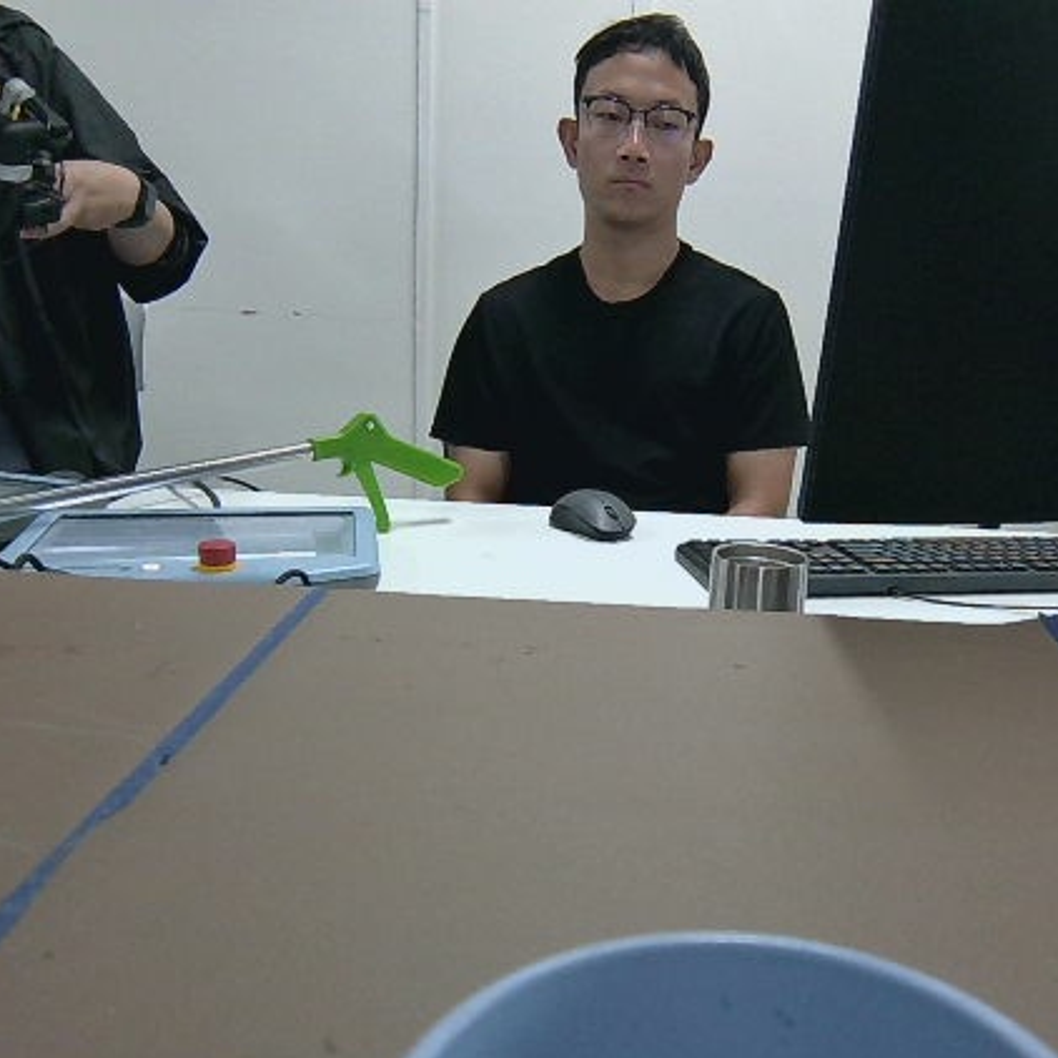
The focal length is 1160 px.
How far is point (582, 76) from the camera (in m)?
1.448
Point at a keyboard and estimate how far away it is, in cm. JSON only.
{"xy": [913, 562], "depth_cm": 109.0}
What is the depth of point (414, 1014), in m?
0.294
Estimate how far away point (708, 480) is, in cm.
153.6
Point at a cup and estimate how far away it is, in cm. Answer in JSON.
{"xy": [753, 575], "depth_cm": 66.4}
